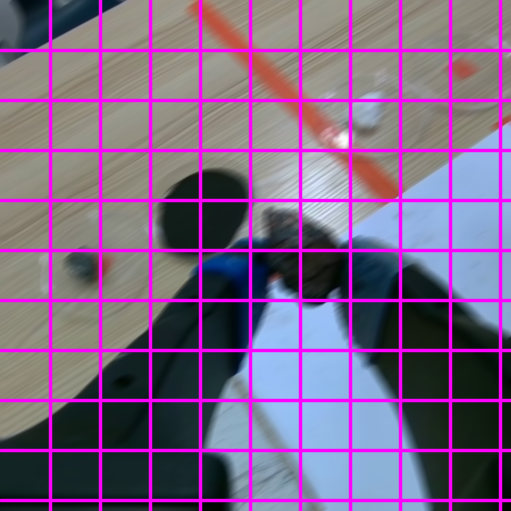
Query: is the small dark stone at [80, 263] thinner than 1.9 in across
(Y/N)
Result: Y.
